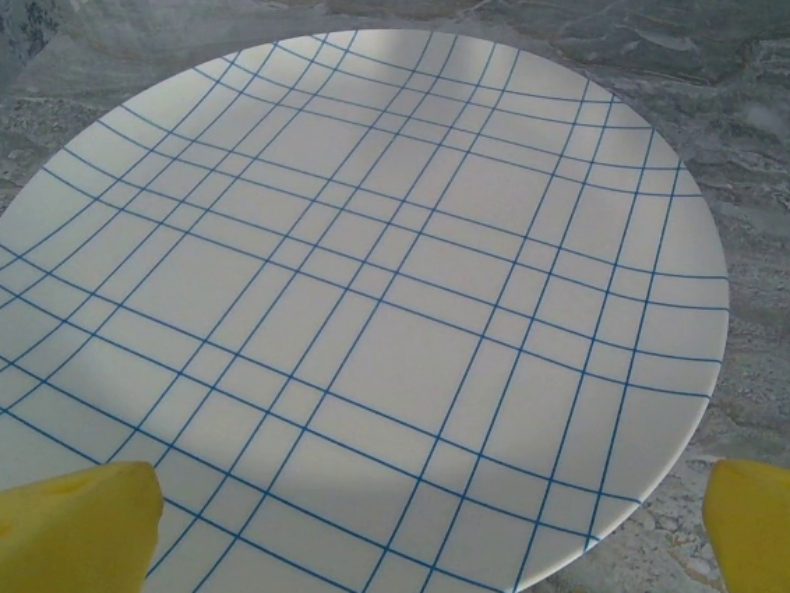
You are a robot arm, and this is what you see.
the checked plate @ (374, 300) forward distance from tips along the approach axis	9.8 centimetres
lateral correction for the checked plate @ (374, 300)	left 1.9 centimetres
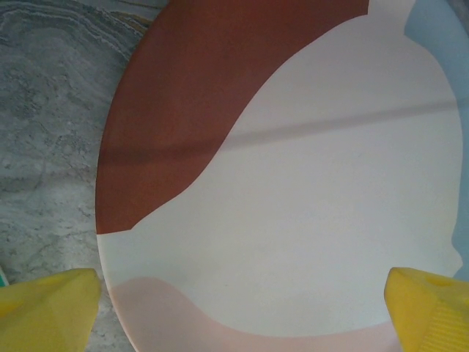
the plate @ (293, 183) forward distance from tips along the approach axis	5.8 centimetres
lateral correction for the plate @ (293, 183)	right 2.5 centimetres
